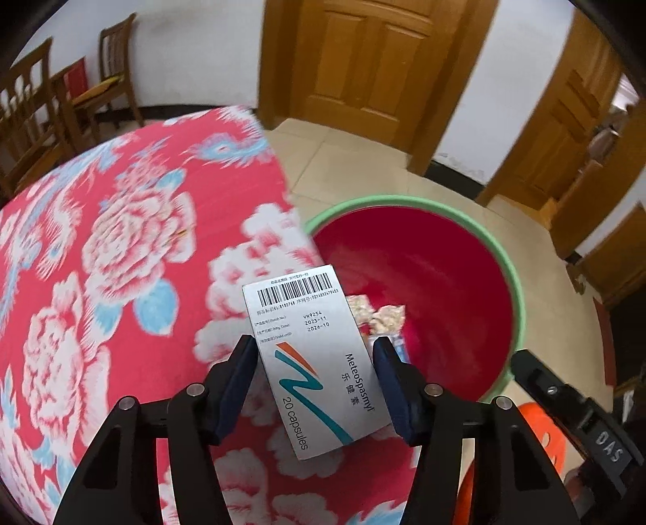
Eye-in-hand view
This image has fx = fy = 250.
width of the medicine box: 4.8 cm
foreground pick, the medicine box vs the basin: The medicine box
